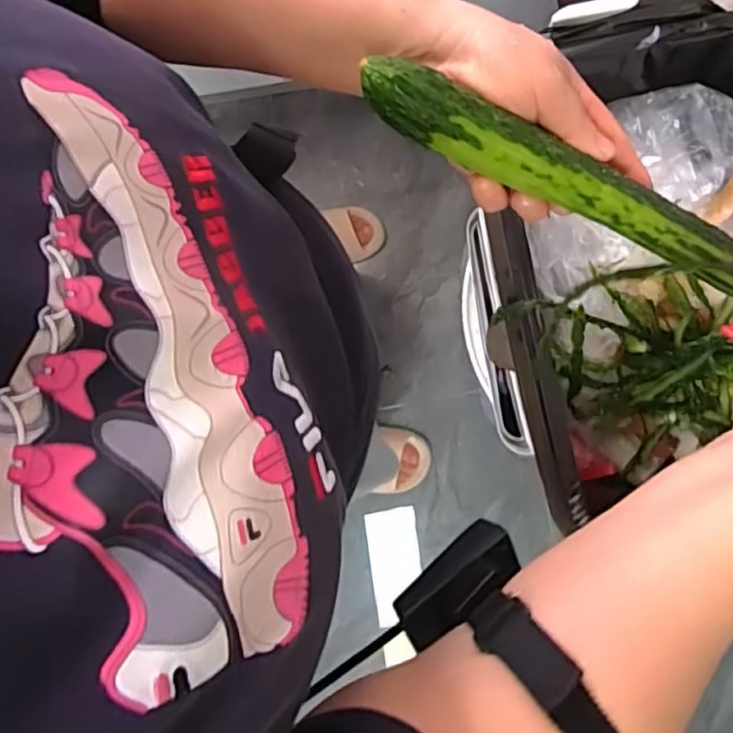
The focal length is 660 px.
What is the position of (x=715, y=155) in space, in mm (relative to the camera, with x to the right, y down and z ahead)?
(265, -160, 445)

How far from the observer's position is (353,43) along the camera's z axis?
289 millimetres

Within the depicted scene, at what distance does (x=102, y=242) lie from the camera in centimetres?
20.2

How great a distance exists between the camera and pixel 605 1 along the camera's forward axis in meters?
0.422

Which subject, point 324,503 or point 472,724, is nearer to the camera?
point 324,503

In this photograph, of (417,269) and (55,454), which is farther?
(417,269)

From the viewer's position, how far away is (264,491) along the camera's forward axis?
0.754 feet

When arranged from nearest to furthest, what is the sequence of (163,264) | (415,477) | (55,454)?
(55,454) < (163,264) < (415,477)

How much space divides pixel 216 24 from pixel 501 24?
0.133m

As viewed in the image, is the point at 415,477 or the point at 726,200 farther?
the point at 415,477

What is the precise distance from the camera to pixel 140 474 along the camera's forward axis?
0.204 meters

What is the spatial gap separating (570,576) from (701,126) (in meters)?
0.324

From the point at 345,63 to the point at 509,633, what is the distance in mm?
267

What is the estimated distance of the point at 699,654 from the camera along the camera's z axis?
11.84 inches

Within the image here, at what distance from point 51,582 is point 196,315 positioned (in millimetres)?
80

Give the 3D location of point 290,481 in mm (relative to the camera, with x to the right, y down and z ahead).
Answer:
(-23, 34, 241)

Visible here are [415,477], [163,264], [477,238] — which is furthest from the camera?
[415,477]

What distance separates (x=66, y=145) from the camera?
0.645 ft

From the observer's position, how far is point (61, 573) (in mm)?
185

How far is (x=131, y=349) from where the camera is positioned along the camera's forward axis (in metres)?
0.206

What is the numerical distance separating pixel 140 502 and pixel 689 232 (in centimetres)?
29.5

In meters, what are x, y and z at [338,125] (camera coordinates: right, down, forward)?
(-0.057, -0.516, 1.322)

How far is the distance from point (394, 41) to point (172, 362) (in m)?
0.180
